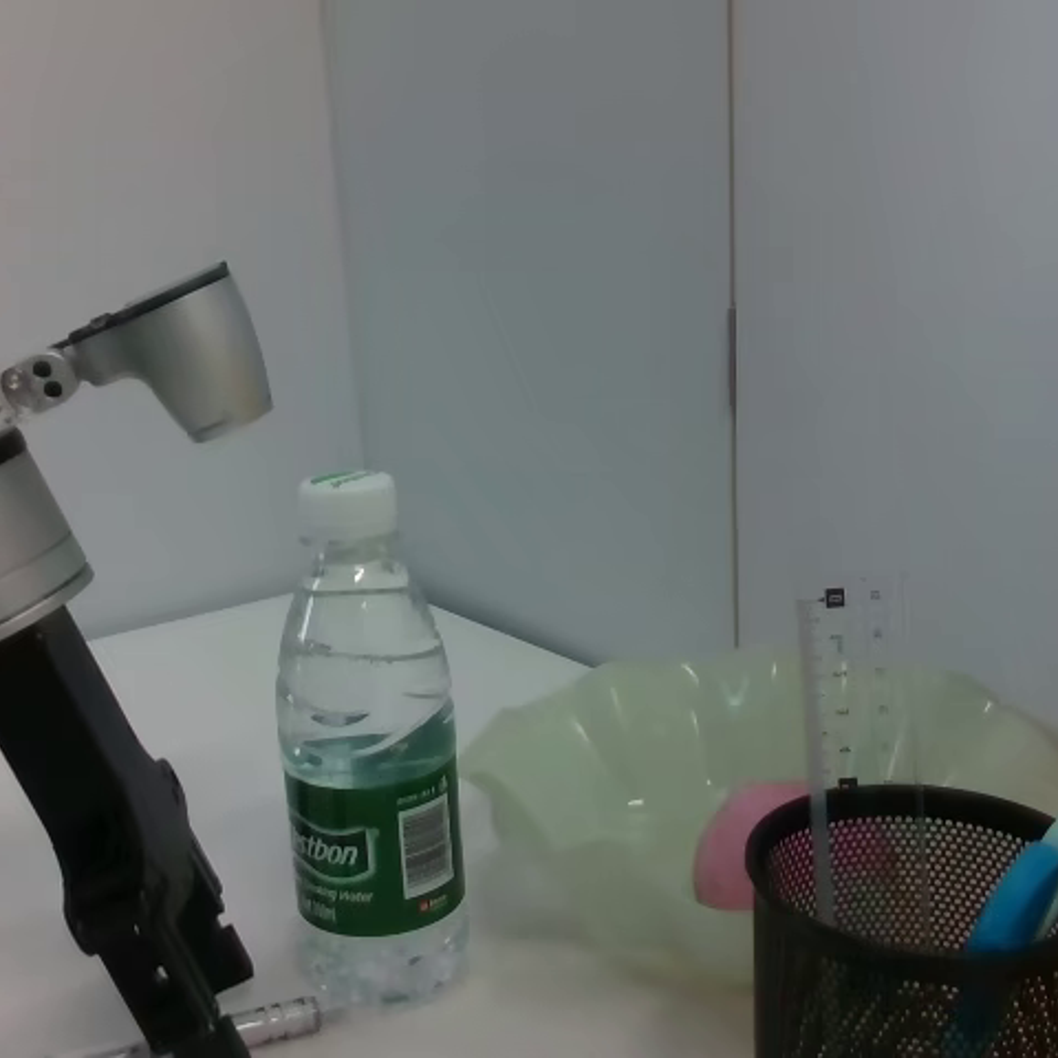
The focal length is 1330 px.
Q1. What does the bottle measure lengthwise?
A1. 17.9 centimetres

Q2. please estimate depth for the bottle
A2. 42.4 centimetres

Q3. Would the bottle make it through a 3 centimetres-wide passage?
A3. No

